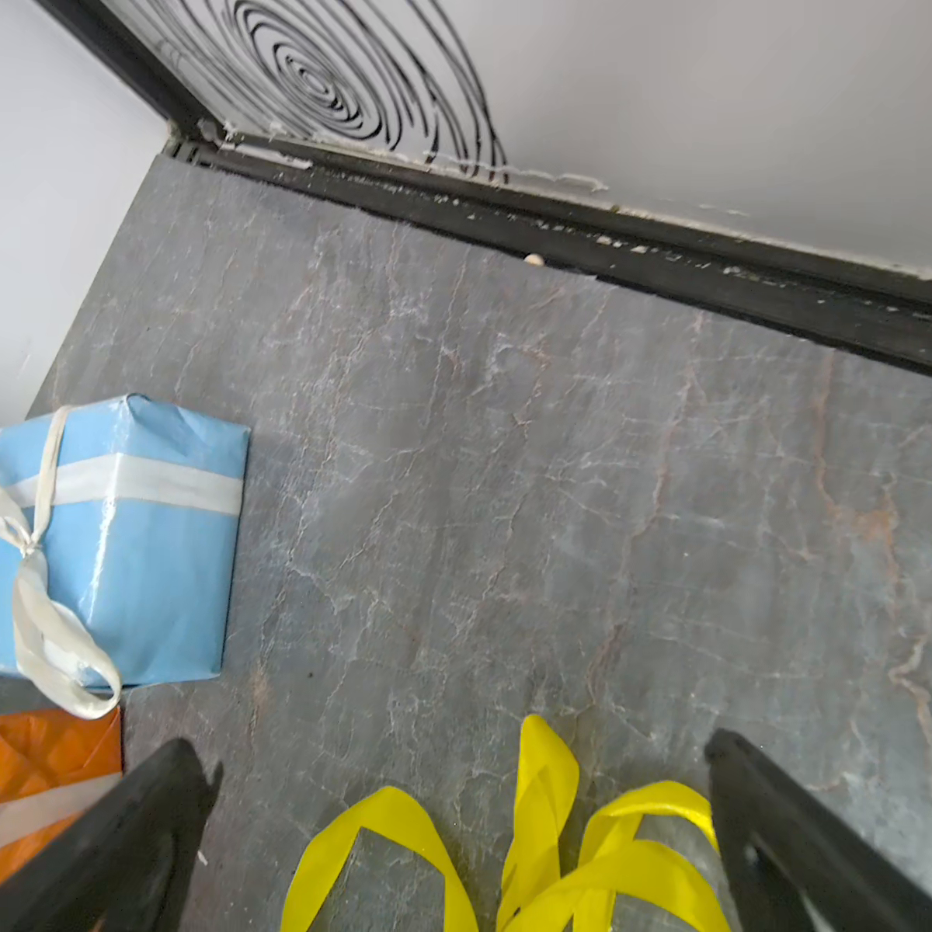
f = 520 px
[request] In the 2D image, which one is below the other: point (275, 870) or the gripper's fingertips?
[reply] Point (275, 870).
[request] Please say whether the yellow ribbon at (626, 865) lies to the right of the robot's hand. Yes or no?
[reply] Yes.
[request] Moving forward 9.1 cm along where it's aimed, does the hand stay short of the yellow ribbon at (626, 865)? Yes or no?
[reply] No.
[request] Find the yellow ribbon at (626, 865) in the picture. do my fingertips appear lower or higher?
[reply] Higher.
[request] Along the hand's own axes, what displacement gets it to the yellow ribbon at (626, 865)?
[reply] Right 5.8 cm, then down 10.4 cm, then forward 3.9 cm.
